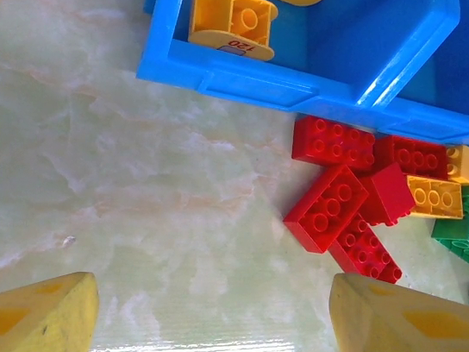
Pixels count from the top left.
### gripper left of the studs-up red block seen at (334, 198)?
A: No
B: Yes
B

### Toward the blue tray seen at (350, 50) in the image: is the studs-up red block seen at (334, 198) moved up or down?
A: up
B: down
A

### gripper goes 40 cm forward, fingertips past the blue tray seen at (350, 50)?
A: No
B: Yes
B

### Should the gripper move to the right or to the left in order to line up with the blue tray seen at (350, 50)?
A: left
B: right
B

